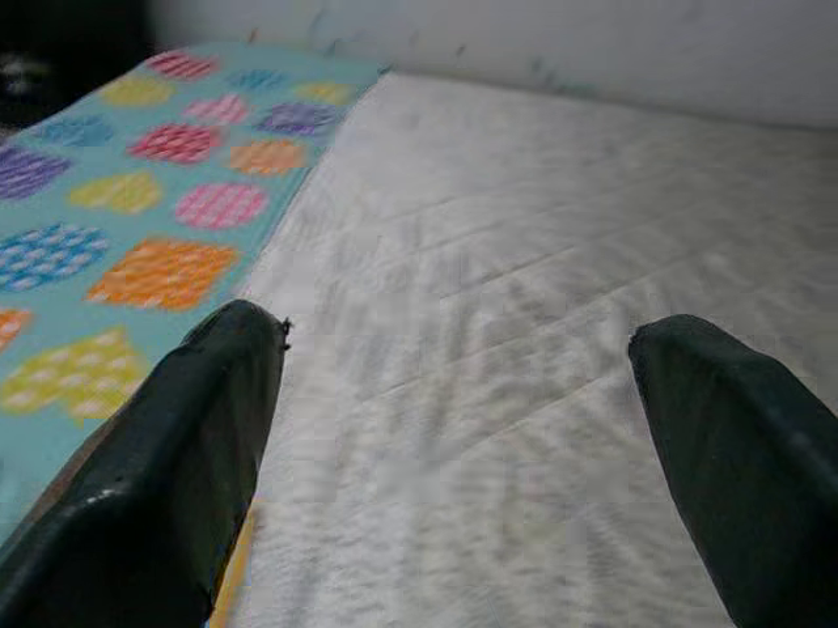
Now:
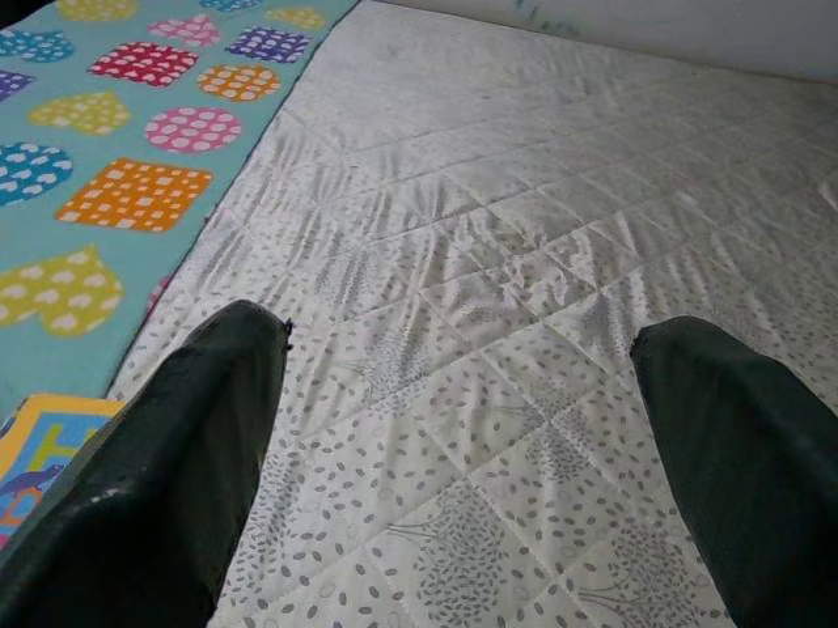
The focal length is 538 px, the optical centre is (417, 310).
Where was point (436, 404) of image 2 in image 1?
[462, 492]
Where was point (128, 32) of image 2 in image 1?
[164, 113]
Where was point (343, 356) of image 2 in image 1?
[365, 439]
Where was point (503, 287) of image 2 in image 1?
[528, 359]
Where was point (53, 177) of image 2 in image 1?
[85, 257]
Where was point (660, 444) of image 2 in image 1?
on the gripper
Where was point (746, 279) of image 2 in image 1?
[786, 344]
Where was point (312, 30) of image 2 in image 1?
[336, 104]
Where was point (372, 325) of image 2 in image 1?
[395, 404]
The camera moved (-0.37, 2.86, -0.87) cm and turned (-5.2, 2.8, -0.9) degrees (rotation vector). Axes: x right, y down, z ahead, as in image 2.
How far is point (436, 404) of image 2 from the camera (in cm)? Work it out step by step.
In image 1: (462, 492)
Lens distortion: small
Corrected for the turn = (462, 492) rotated by (5.2, -2.8, 0.9) degrees = (432, 439)
Parallax in y = 439 - 404 = 35 px
Pixels from centre = 439 - 310 = 129 px
Depth = (focal length * move down - pixels from centre * move ahead) / parallax = (538 * 2.86 - 129 * (-0.87)) / 35 = (1538.68 - (-112.23)) / 35 = 1650.91 / 35 = 47.2 cm
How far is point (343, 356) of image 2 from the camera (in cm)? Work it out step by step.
In image 1: (365, 439)
Lens distortion: small
Corrected for the turn = (365, 439) rotated by (5.2, -2.8, 0.9) degrees = (338, 388)
Parallax in y = 388 - 356 = 32 px
Pixels from centre = 388 - 310 = 78 px
Depth = (focal length * move down - pixels from centre * move ahead) / parallax = (538 * 2.86 - 78 * (-0.87)) / 32 = (1538.68 - (-67.86)) / 32 = 1606.54 / 32 = 50.2 cm
